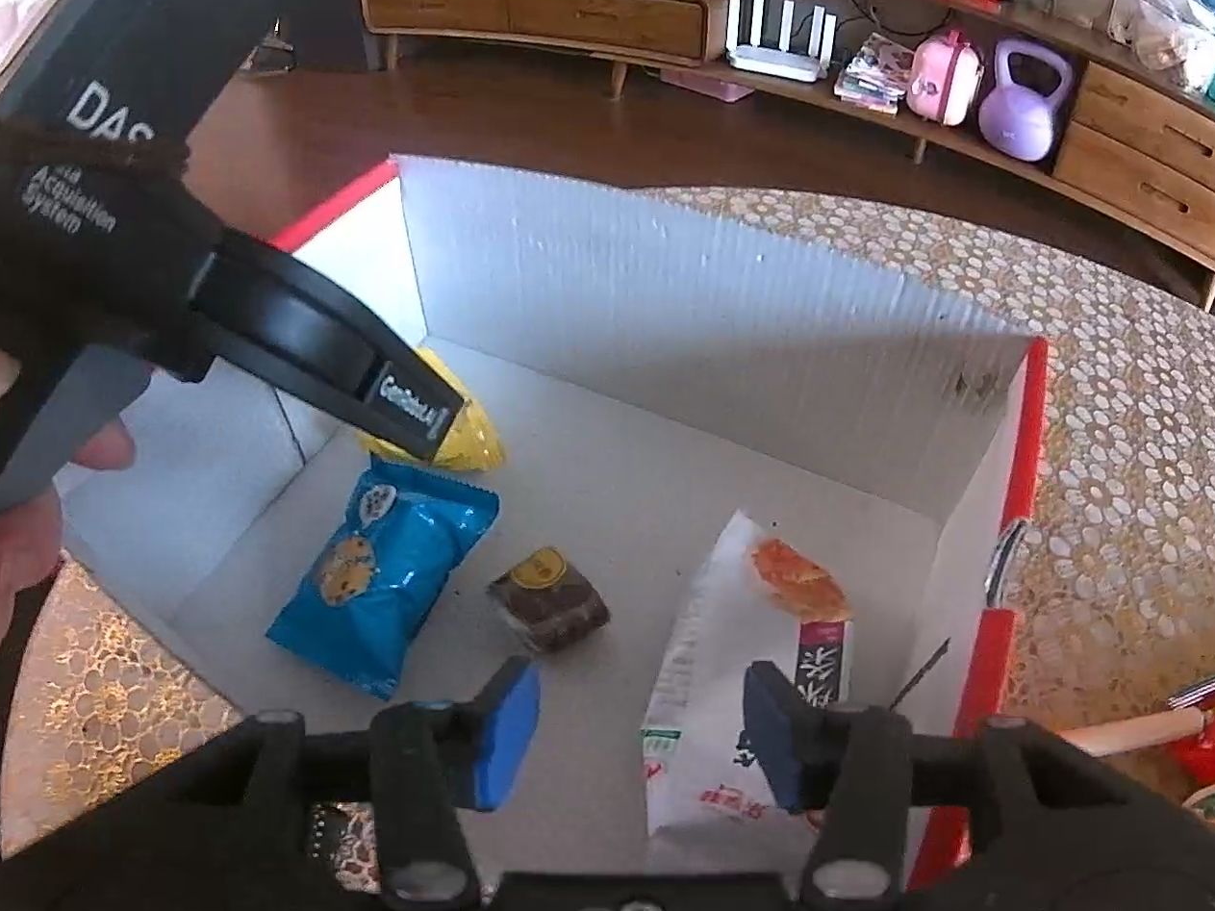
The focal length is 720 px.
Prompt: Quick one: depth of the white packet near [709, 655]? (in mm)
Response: 221 mm.

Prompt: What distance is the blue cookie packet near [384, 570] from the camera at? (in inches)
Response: 9.0 in.

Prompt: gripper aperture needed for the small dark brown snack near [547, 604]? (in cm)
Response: 3.0 cm.

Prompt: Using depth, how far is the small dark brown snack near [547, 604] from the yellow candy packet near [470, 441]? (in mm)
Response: 86 mm.

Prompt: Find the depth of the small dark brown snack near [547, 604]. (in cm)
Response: 23.5 cm.

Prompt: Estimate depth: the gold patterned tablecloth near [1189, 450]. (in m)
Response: 0.326 m.

